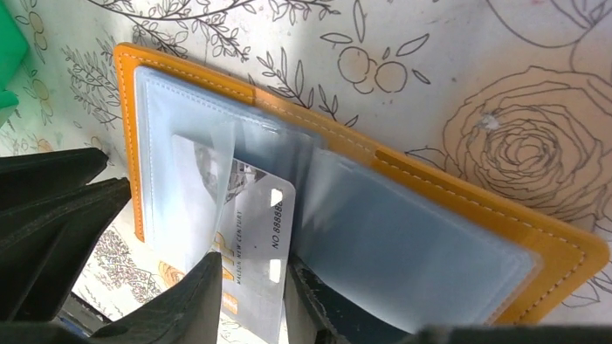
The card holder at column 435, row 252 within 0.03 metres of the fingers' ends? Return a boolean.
False
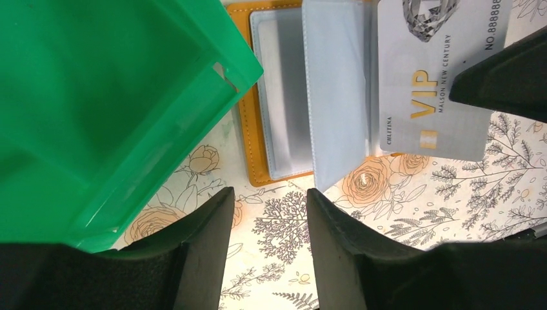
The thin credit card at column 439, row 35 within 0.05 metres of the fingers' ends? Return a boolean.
False
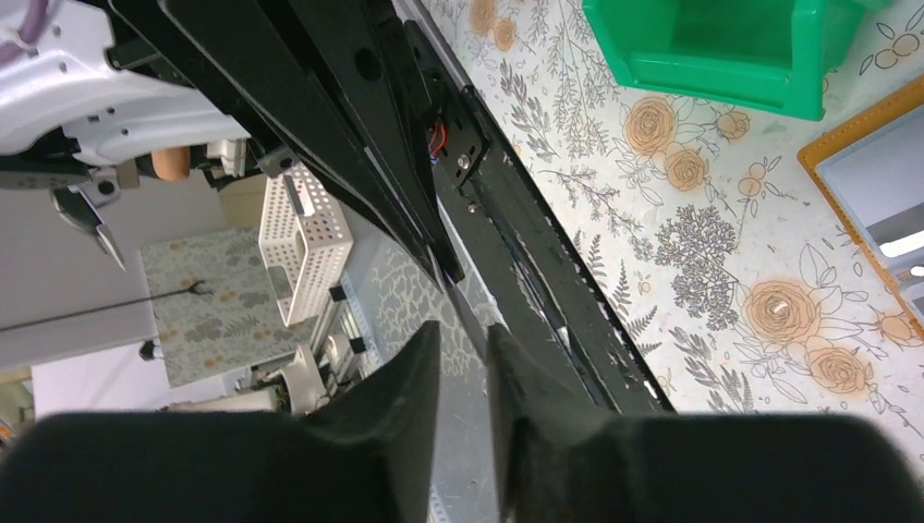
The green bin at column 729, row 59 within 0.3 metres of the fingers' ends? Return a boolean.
True
